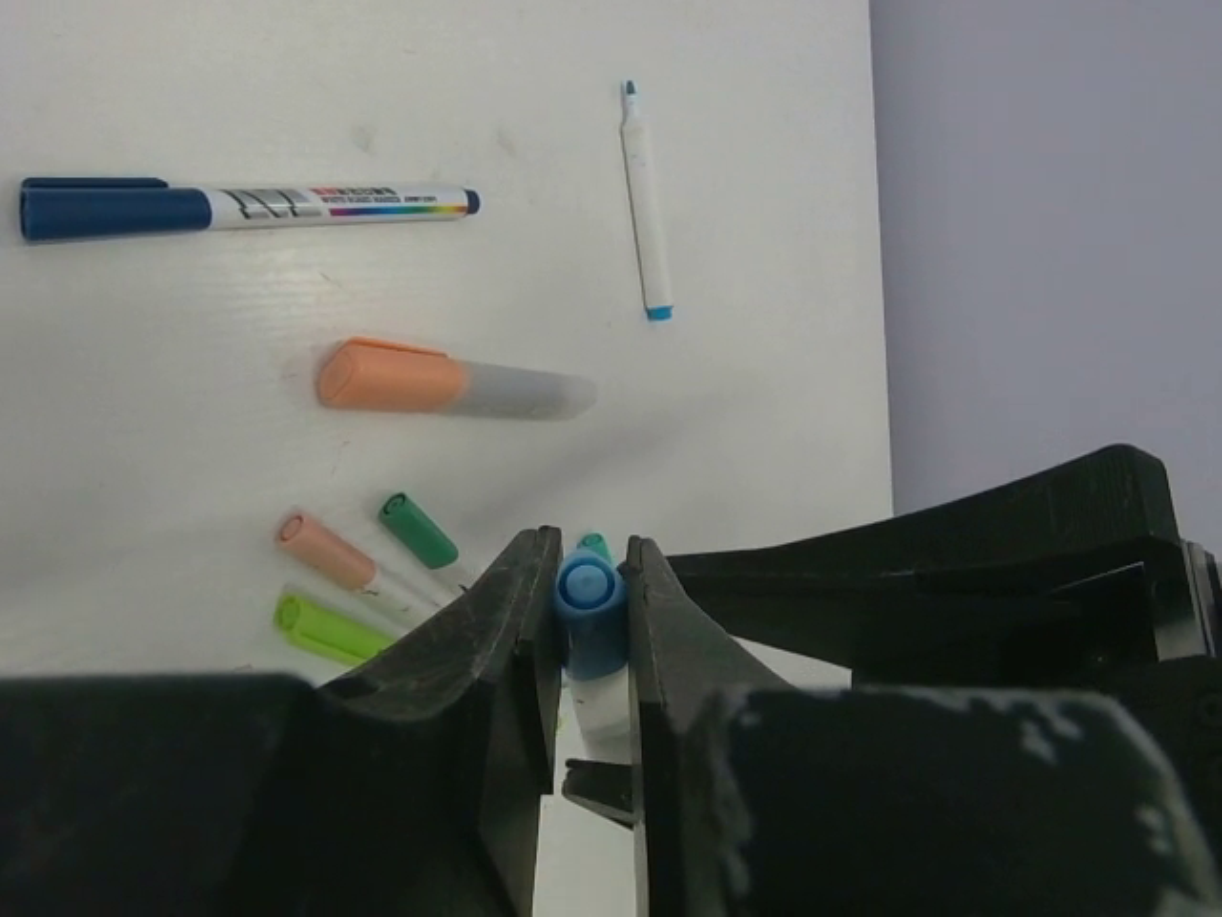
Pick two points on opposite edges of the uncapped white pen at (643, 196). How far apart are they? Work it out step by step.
Physical size: about 11.1 cm
Endpoints: (627, 80), (661, 319)
Size in pixels = sqrt((661 - 627)^2 + (319 - 80)^2) = 241 px
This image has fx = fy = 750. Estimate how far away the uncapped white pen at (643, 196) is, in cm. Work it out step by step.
Depth = focal length * physical size / size in pixels = 750 * 11.1 / 241 = 34.5 cm
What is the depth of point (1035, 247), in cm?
62.1
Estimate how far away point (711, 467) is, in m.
0.429
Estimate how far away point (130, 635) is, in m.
0.194
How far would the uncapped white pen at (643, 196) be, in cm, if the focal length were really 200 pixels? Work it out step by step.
Depth = focal length * physical size / size in pixels = 200 * 11.1 / 241 = 9.2 cm
